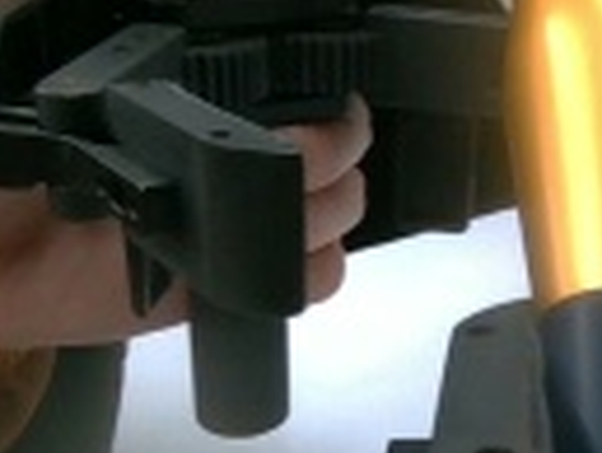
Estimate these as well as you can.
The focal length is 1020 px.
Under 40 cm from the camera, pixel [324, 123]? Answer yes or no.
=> Yes
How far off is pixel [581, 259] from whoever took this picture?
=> 7.9 cm
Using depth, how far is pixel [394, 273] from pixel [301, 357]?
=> 8.5 cm
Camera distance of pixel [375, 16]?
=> 21.5 cm
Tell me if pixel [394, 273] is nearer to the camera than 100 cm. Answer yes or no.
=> Yes
